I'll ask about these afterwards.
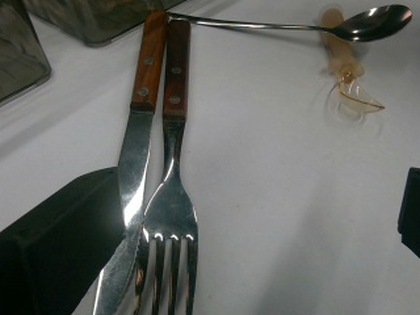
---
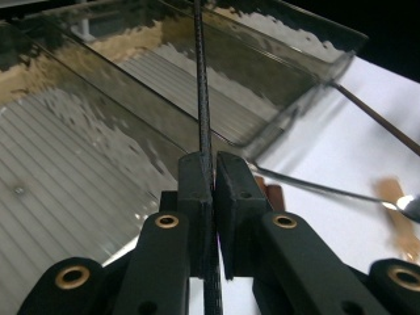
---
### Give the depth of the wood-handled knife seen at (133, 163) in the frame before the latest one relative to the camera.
14.3 cm.

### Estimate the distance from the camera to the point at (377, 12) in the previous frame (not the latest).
19.1 cm.

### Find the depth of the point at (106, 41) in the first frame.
20.2 cm.

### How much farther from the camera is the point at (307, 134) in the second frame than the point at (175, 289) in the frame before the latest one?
24.7 cm.

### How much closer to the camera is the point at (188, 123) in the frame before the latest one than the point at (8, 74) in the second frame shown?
11.2 cm.

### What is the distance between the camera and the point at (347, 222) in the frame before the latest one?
13.4 cm.

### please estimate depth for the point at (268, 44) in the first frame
22.3 cm.

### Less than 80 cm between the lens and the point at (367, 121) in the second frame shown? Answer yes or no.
Yes.

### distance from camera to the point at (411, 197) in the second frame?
28.3 cm.

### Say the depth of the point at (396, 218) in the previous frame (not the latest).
13.7 cm.

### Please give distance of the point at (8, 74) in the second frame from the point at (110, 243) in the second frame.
21.5 cm.

